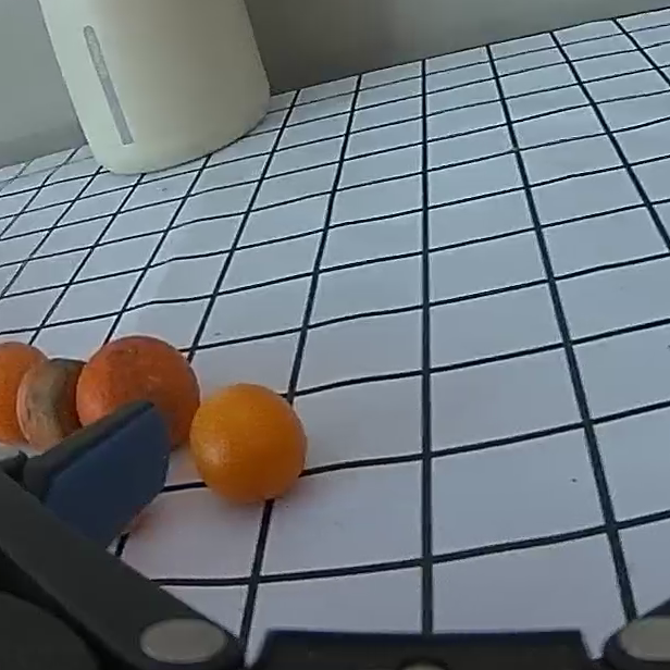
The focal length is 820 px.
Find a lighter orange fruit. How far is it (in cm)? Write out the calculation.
Position in the image: (248, 438)
Opposite edges: (237, 384), (258, 500)
Size in pixels = sqrt((258 - 237)**2 + (500 - 384)**2) = 118 px
True size ~ 3.4 cm
Distance = focal length * true size / size in pixels = 820 * 3.4 / 118 = 23.6 cm
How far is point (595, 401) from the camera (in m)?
0.233
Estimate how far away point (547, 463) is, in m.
0.216
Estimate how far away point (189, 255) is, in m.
0.389
